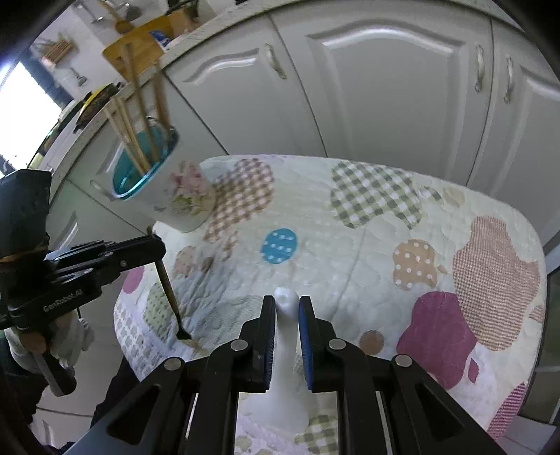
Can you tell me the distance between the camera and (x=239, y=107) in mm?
570

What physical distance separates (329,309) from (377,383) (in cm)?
12.0

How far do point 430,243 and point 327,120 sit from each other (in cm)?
47.5

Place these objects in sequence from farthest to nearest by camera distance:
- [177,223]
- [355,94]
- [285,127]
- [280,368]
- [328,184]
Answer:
[285,127]
[355,94]
[177,223]
[328,184]
[280,368]

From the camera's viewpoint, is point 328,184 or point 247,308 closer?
point 247,308

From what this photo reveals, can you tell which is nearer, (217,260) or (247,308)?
(247,308)

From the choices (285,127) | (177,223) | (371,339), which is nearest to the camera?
(371,339)

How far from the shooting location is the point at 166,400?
4.8cm

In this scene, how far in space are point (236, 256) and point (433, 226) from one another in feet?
0.711

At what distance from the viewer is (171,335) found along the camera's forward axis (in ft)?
0.763

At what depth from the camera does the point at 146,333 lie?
0.252 meters

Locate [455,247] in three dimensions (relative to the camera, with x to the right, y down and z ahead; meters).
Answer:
(0.164, -0.001, 0.156)

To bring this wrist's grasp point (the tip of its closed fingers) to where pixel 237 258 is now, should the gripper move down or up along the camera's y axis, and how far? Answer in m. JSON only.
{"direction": "up", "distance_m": 0.026}

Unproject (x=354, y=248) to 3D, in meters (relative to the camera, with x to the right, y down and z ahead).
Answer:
(0.068, 0.000, 0.198)

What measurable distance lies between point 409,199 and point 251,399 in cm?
25.4

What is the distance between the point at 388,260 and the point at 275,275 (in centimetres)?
11.2

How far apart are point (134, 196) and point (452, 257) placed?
34.5cm

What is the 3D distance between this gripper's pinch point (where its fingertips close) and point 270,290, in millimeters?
84

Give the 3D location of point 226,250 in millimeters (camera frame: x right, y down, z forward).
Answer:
(-68, 2, 258)

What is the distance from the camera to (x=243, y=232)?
25.9cm

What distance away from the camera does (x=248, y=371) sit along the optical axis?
0.227 ft

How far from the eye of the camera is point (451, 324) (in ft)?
0.436

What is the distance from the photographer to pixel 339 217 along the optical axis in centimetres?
21.8

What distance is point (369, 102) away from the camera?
15.17 inches

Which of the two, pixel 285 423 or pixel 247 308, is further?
pixel 247 308

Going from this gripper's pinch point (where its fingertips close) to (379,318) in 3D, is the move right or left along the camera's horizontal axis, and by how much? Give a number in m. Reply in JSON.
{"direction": "right", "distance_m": 0.081}

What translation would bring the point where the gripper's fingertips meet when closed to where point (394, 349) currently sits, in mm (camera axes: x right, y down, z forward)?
(91, 46, 17)
